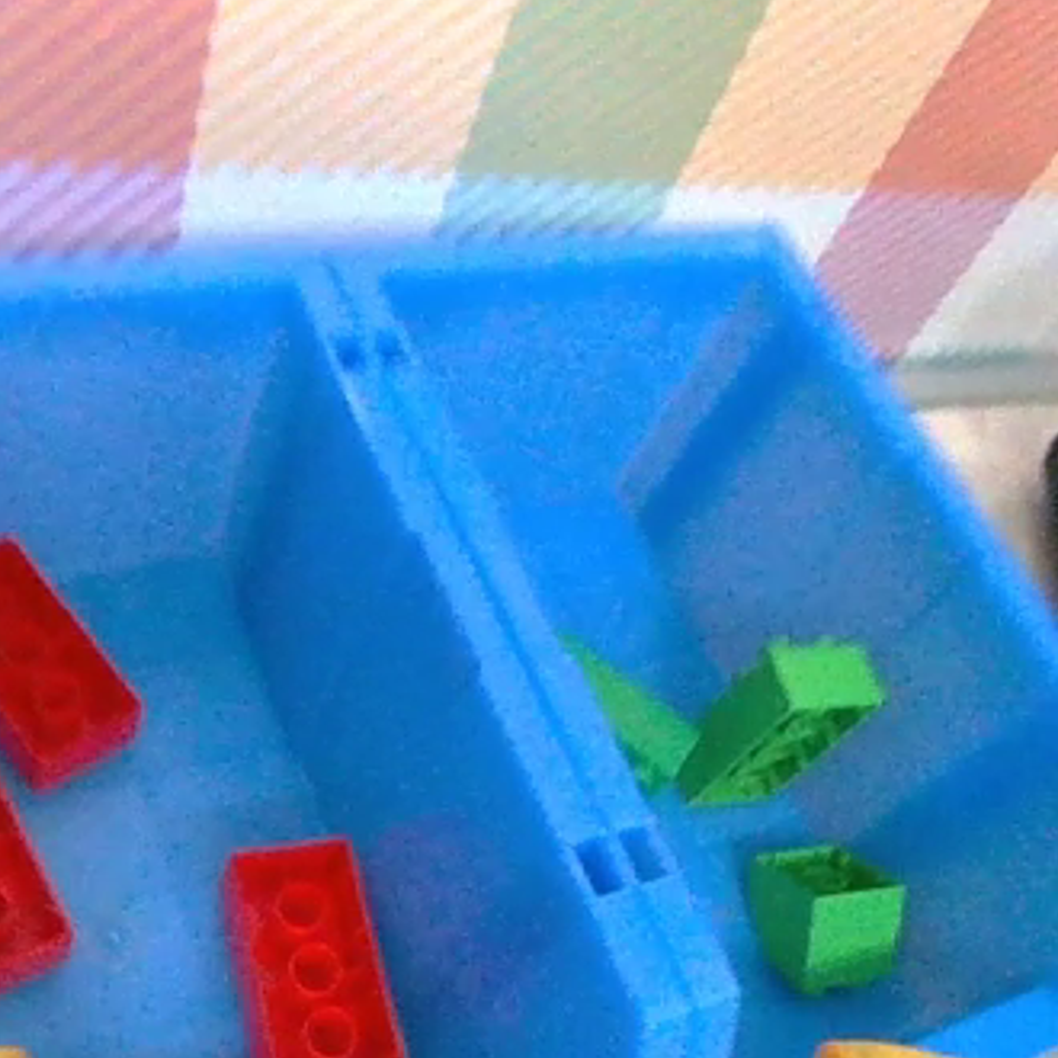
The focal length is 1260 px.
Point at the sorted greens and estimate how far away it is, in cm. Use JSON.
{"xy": [822, 918], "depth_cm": 35.0}
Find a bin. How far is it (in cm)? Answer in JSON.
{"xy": [463, 796], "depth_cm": 27.7}
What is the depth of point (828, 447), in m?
0.37
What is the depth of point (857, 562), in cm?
37.1
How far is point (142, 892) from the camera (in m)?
0.33
